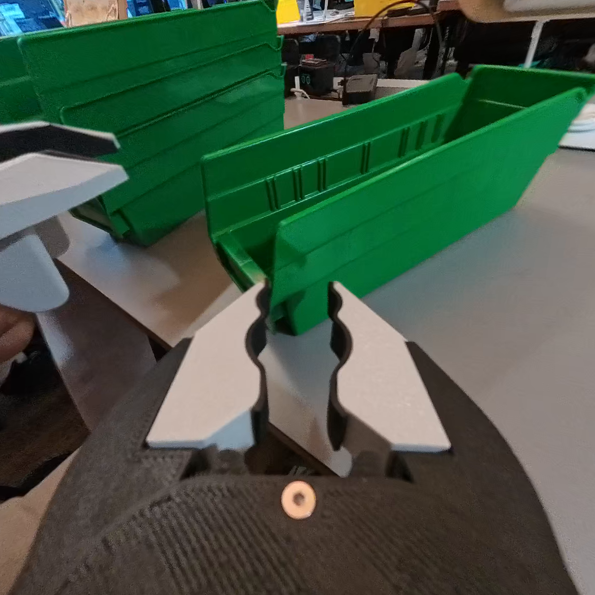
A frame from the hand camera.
What's the depth to pixel <549, 550>, in centimetres? No need to be exact.

5 centimeters

Guess how far pixel <570, 300> is from the lens.
Options: 54 centimeters | 12 centimeters | 33 centimeters | 20 centimeters

20 centimeters

Guess how far the single bin at <400, 190> is from the lens.
Options: 16 centimeters | 30 centimeters

16 centimeters

How far does pixel <497, 100> lie from the point of view of this shot?
Options: 6 centimeters | 13 centimeters | 25 centimeters

25 centimeters

Checking: how far is pixel <63, 193> from my camera right now?
Options: 6 centimeters | 10 centimeters

10 centimeters

Quick one: depth of pixel <55, 418>?
Options: 97 centimeters | 198 centimeters | 47 centimeters | 405 centimeters

97 centimeters

Is pixel <97, 88> more distant from the camera than 9 centimeters?
Options: Yes | No

Yes

